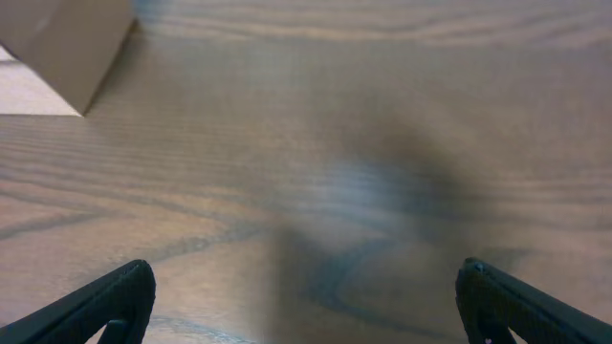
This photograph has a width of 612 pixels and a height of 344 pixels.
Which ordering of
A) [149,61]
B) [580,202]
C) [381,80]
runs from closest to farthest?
[580,202] < [381,80] < [149,61]

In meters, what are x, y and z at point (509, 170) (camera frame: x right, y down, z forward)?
(0.139, 0.000, 0.208)

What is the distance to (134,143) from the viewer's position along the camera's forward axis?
0.236 meters

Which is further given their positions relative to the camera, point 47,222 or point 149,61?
point 149,61

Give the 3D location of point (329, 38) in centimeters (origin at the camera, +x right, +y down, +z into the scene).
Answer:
(2.4, -12.0, 28.2)

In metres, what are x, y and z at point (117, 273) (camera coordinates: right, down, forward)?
(-0.049, 0.027, 0.081)

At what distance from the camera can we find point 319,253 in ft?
0.617

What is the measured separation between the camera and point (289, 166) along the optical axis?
0.219 meters

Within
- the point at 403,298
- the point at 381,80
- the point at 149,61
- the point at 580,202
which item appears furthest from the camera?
the point at 149,61

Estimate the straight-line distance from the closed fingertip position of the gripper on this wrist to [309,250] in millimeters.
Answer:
96

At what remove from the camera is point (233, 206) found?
20.7 centimetres

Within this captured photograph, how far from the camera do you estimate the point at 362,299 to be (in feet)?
0.573

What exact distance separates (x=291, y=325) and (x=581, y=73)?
291mm

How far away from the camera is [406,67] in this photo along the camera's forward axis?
10.20 inches

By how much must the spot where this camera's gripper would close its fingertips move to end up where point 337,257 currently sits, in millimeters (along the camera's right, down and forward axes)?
(21, 18, 92)

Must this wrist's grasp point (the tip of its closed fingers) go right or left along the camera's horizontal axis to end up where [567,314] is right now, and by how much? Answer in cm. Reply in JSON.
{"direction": "right", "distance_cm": 5.2}

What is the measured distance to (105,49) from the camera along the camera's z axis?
10.66 inches

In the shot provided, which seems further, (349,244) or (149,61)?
(149,61)

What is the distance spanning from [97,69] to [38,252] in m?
0.154

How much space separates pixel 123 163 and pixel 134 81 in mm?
85

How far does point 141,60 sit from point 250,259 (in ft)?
0.704

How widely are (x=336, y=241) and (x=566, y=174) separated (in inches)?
6.33

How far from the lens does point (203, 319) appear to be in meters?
0.174

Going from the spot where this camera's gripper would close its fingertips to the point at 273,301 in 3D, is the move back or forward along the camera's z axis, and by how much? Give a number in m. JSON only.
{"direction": "forward", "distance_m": 0.082}

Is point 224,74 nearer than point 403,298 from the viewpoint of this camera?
No

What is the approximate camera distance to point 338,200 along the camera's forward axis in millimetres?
205
